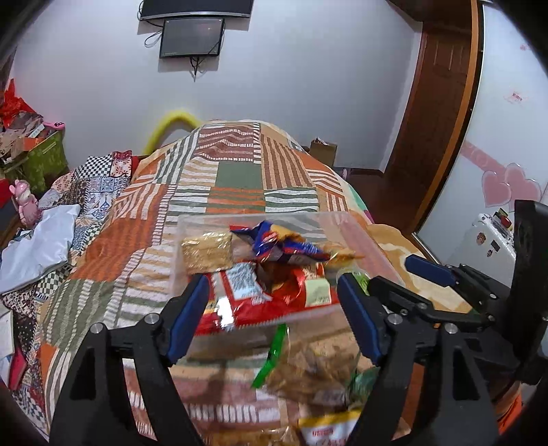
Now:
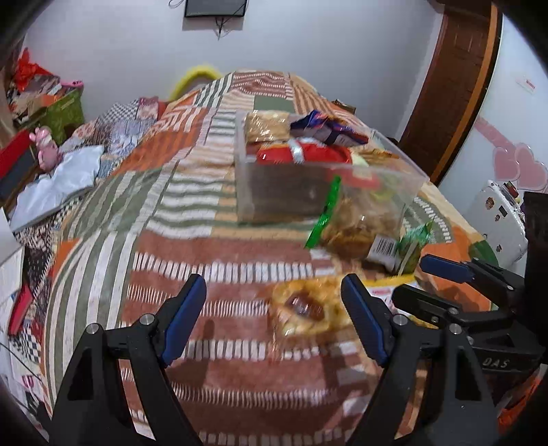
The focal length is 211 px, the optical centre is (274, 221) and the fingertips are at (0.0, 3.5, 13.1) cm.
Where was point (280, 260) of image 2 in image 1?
[225, 403]
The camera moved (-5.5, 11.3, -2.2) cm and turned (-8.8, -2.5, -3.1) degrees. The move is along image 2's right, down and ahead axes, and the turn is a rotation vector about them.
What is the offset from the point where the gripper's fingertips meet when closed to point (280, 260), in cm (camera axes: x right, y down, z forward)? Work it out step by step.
In image 1: (225, 403)
Lens distortion: too large to triangulate
Depth ≈ 19.3 cm
Right of the camera = (x − centre x) × depth ÷ focal length = (280 − 274) × 19.3 ÷ 211 = 0.5 cm
Down from the camera = (y − centre y) × depth ÷ focal length = (260 − 221) × 19.3 ÷ 211 = 3.6 cm
Offset = (right, down, depth) − fingertips = (0.5, 3.6, 19.3) − (0.0, 3.5, 13.1) = (0.5, 0.1, 6.2) cm
Is that point where the fingertips would close? no
